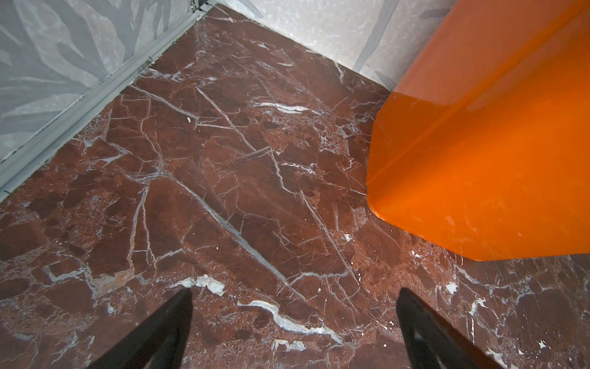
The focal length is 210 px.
From this vantage point, how far off is the orange bin at column 479, row 159 in m? Reply in plain English.

Estimated at 0.181 meters.

In this picture, how far from the camera is pixel column 304, row 204 in m? Reply in plain English.

The camera is 0.298 meters from pixel column 304, row 204.

What distance separates pixel column 435, row 161 from the orange bin at column 479, row 159 in m? Reply in plain English.

approx 0.035 meters

Check the photo: how much farther is pixel column 67, row 50 than pixel column 435, row 161 in m? Reply in plain English.

by 0.076 meters

